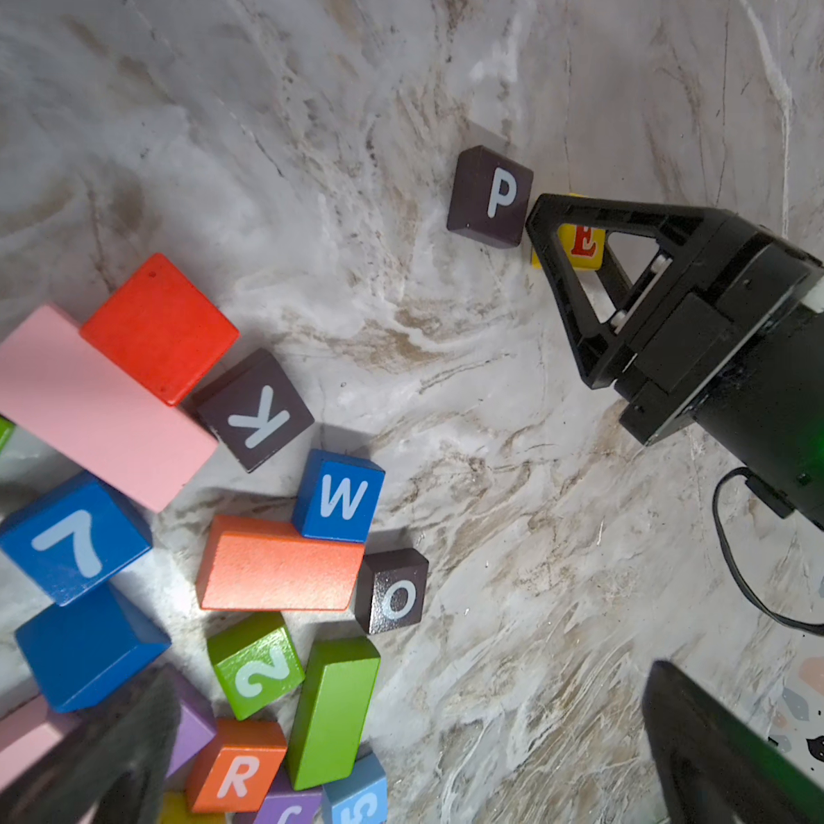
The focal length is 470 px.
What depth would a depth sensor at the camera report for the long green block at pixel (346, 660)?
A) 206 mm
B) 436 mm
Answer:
A)
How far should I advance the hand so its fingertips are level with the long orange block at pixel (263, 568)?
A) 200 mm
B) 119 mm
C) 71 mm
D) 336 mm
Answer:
C)
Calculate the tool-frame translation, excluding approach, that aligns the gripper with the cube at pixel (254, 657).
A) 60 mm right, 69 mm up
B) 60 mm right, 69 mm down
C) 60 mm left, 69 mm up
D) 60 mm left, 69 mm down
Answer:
D)
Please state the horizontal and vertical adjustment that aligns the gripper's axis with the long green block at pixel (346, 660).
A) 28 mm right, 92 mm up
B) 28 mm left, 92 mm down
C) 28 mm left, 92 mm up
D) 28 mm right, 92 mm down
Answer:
B)
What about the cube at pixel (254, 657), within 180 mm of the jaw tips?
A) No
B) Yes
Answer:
B)
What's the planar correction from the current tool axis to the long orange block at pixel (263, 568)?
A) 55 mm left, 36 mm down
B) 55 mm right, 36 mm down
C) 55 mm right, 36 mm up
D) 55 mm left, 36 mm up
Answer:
A)
